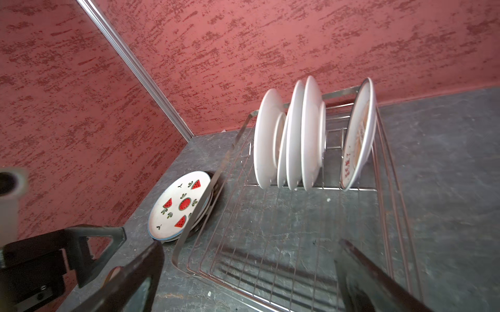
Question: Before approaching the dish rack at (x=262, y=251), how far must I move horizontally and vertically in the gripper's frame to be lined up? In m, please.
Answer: 0.034m to the right, then 0.230m down

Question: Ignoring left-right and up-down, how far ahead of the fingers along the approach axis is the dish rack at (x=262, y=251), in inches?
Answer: Approximately 6.4in

